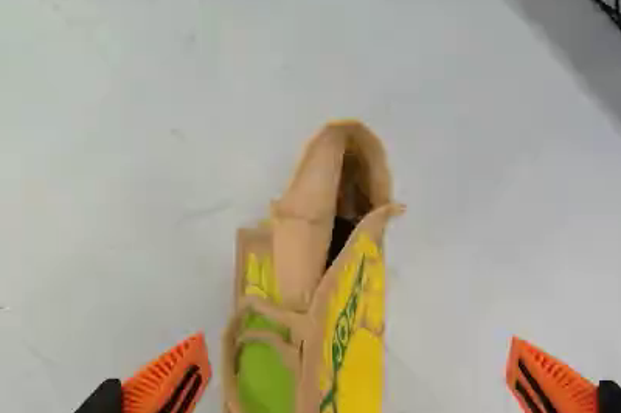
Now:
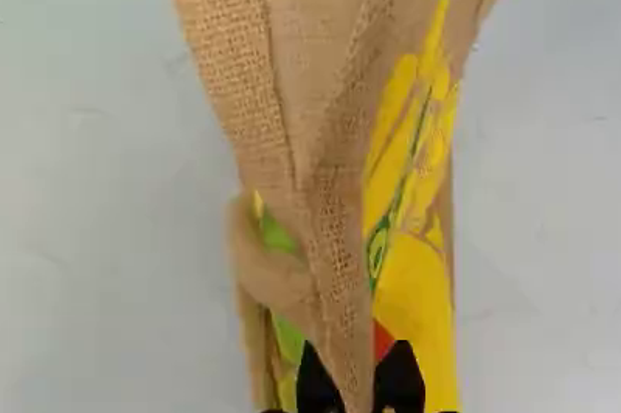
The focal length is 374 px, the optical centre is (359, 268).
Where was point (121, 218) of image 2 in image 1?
[116, 326]
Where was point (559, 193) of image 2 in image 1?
[454, 319]
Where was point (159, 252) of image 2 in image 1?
[141, 355]
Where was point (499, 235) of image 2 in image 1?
[413, 349]
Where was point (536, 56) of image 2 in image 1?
[431, 229]
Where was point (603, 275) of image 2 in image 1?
[493, 382]
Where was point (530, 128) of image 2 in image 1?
[430, 273]
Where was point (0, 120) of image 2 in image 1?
[34, 247]
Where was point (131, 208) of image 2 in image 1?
[125, 319]
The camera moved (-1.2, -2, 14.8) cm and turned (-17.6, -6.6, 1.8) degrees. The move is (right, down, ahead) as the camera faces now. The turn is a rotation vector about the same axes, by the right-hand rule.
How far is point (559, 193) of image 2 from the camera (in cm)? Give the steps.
Same point in image 1: (454, 319)
Lens distortion: small
With the camera's turn undone = (454, 319) rotated by (17.6, 6.6, -1.8) degrees = (502, 199)
Parallax in x = 502 - 559 = -57 px
Pixels from centre = 502 - 359 = 143 px
Depth = (focal length × move right - pixels from centre × move ahead) / parallax = (374 × (-1.2) - 143 × 14.8) / (-57) = (-448.8 - 2116.4) / (-57) = -2565.2 / (-57) = 45.0 cm
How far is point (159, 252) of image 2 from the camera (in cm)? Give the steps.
Same point in image 1: (141, 355)
Lens distortion: small
With the camera's turn undone = (141, 355) rotated by (17.6, 6.6, -1.8) degrees = (201, 242)
Parallax in x = 201 - 159 = 42 px
Pixels from centre = 201 - 359 = -158 px
Depth = (focal length × move right - pixels from centre × move ahead) / parallax = (374 × (-1.2) - (-158) × 14.8) / 42 = (-448.8 - (-2338.4)) / 42 = 1889.6 / 42 = 45.0 cm
